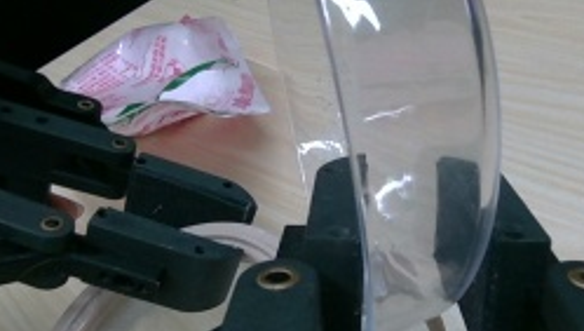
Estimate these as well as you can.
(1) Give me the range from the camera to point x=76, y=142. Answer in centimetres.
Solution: 16.1 centimetres.
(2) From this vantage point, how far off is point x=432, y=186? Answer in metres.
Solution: 0.072 metres.
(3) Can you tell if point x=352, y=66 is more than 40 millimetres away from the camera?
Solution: Yes.
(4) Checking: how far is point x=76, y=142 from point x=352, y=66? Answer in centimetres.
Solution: 11.7 centimetres.
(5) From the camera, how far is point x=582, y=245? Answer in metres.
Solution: 0.209 metres.
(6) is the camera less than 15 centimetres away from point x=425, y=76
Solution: Yes.
